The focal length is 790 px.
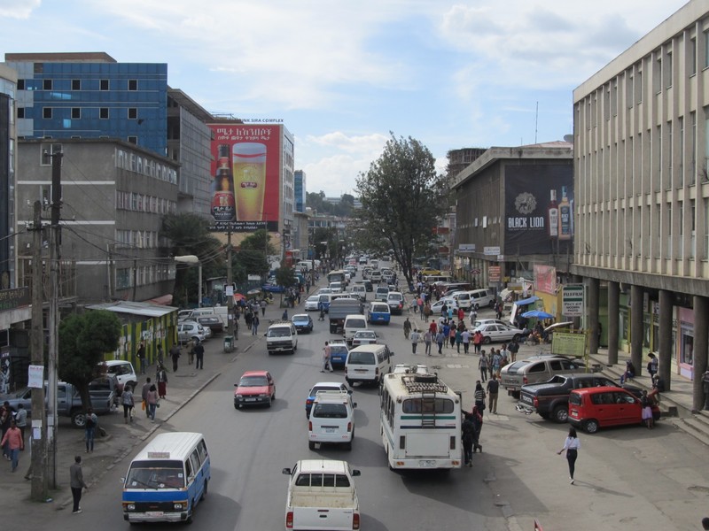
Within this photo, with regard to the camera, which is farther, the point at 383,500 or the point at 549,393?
the point at 549,393

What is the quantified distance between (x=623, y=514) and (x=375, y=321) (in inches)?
1724

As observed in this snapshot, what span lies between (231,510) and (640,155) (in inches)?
912

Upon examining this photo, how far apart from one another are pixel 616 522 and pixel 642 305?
18.0m

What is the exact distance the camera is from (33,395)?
65.5 ft

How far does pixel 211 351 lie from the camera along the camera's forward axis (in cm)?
4916

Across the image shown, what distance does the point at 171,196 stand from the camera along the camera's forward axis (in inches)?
2645

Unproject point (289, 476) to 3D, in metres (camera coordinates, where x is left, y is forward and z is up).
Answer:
(1.69, 20.56, -5.47)

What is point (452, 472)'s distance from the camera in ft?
71.5

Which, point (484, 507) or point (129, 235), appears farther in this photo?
point (129, 235)

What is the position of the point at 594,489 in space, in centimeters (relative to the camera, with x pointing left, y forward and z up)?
(-591, 1958, -554)

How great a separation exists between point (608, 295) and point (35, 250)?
89.6 ft

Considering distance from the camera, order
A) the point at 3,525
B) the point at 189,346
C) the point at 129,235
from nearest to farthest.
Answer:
the point at 3,525 < the point at 189,346 < the point at 129,235

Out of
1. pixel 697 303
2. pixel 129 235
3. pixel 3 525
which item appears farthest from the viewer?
pixel 129 235

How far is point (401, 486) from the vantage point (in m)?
20.1

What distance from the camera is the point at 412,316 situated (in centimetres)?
6762

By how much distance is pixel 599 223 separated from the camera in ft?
128

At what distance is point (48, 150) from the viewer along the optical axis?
50.8m

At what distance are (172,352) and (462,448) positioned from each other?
22.9 m

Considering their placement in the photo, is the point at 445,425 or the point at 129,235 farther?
the point at 129,235

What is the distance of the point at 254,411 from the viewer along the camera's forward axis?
30156 millimetres

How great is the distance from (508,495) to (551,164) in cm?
5367

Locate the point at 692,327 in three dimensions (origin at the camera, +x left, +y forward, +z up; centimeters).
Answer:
(-1322, 3106, -244)
